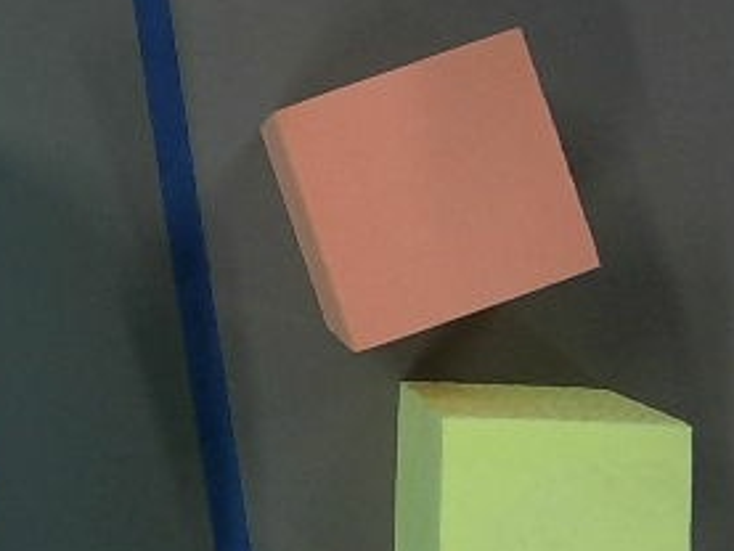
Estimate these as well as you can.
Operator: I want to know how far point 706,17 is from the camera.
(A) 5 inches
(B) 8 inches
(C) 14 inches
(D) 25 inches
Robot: (C)
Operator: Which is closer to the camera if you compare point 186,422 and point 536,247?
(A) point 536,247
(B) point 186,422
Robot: (A)
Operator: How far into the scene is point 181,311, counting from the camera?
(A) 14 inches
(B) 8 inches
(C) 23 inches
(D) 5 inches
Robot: (A)
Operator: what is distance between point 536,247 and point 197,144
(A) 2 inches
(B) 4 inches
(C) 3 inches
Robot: (B)
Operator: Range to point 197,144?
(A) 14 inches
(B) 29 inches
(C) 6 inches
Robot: (A)
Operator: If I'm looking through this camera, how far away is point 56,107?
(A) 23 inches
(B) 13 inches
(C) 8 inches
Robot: (B)
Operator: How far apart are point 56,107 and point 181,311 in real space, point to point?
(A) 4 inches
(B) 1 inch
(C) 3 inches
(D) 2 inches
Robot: (C)
